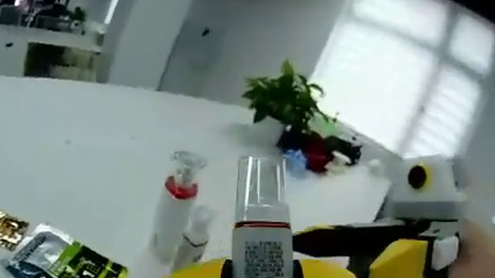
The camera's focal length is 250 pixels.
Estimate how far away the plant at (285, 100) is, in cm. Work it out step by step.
Real size: about 26.6 cm
Edges: (275, 78), (300, 131)
Size in the image = sqrt((300 - 275)^2 + (131 - 78)^2) = 59 px
Distance = focal length * real size / size in the image = 250 * 26.6 / 59 = 112.7 cm
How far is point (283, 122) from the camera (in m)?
1.02
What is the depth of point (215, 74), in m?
3.01
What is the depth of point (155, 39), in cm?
247.8
